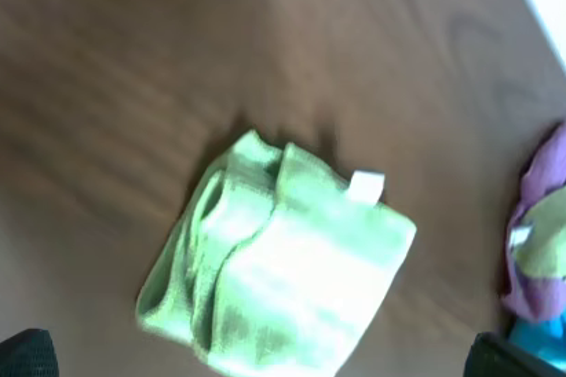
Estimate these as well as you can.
the cloth at column 281, row 260 depth along approach from fingertips (centimeters) = 12.8
lateral correction for the cloth at column 281, row 260 (centimeters; use signs: + is right) = +1.4
